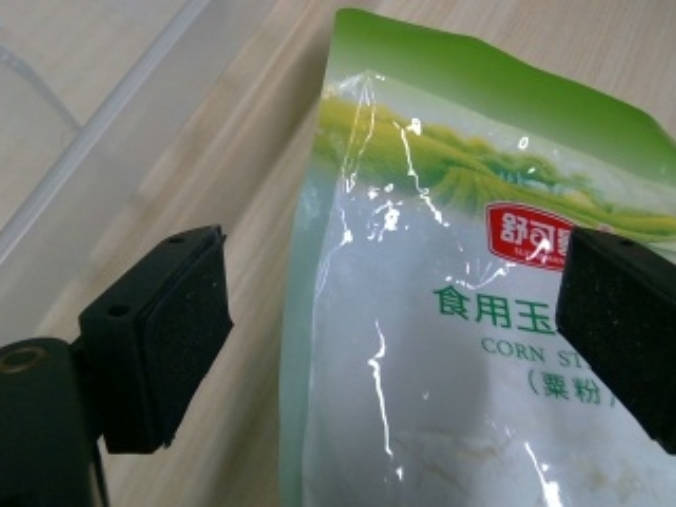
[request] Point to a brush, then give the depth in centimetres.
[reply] I'd need a view that shows the brush, and this one doesn't.
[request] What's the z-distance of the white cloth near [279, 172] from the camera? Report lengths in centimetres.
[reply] I can't answer that: there isn't a white cloth in the photo.
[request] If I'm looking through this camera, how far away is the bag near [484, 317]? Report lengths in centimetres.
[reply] 11.4 centimeters.
